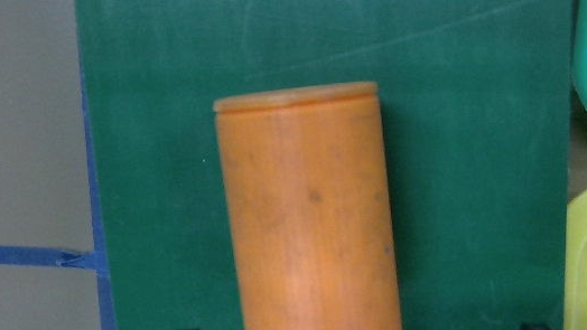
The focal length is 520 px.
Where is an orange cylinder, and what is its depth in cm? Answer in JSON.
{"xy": [300, 149], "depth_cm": 12.5}
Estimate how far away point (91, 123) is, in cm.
16.8
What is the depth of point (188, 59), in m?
0.163
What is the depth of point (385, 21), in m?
0.155
